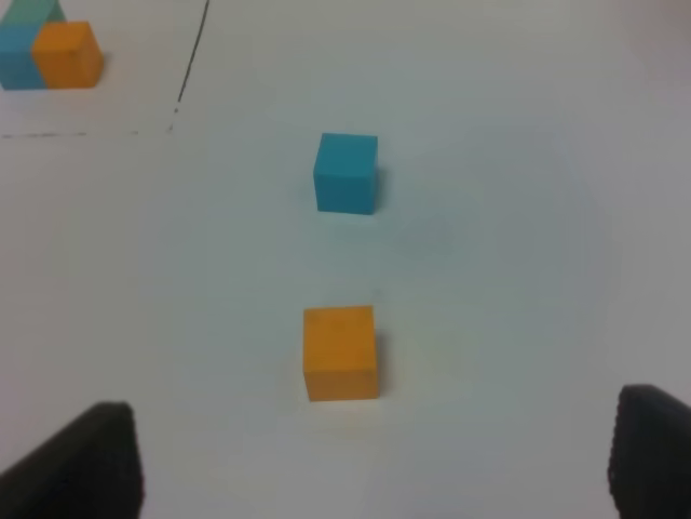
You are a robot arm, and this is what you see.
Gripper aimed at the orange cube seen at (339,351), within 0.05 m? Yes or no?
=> no
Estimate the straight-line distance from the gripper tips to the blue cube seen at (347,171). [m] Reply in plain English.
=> Distance from the fingertips to the blue cube seen at (347,171): 0.34 m.
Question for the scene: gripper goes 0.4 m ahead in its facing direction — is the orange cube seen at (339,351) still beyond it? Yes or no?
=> no
